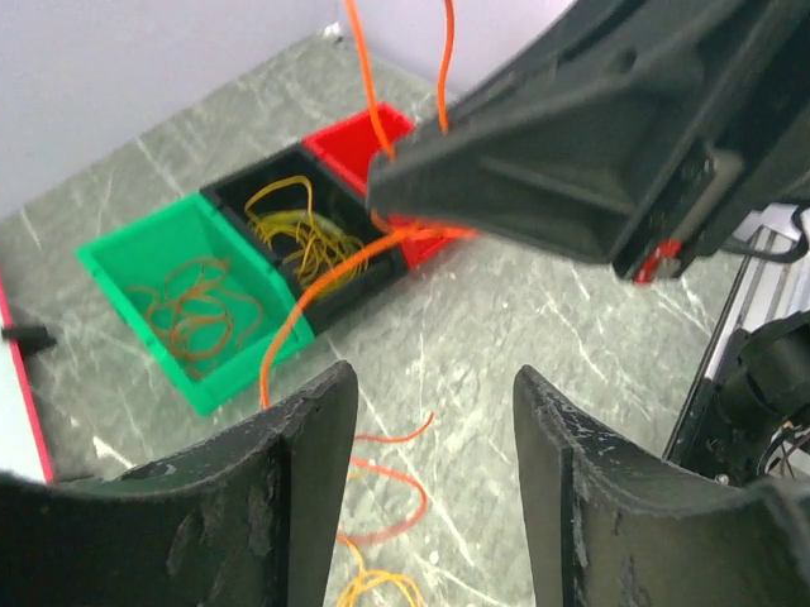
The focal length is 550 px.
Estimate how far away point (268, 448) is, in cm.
8.5
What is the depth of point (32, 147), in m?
0.569
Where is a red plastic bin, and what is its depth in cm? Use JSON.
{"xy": [344, 144], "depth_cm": 62.8}
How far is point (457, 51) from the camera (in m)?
0.788
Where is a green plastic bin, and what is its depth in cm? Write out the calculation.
Position in the image: (132, 259)
Edges: (140, 220), (258, 370)
Size in the image = sqrt((258 - 140)^2 + (370 - 220)^2) = 191 px
Real size: about 17.9 cm
Distance = focal length * real size / size in the image = 550 * 17.9 / 191 = 51.5 cm
